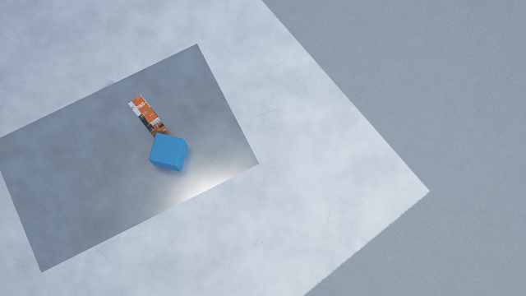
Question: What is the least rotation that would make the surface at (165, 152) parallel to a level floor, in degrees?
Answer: 0

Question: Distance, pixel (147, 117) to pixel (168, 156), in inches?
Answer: 2.9

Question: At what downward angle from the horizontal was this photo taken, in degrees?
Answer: 76

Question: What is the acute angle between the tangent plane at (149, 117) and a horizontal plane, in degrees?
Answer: 1

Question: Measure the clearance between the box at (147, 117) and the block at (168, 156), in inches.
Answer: 0.4

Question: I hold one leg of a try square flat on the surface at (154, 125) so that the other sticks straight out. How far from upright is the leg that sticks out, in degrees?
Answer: 89

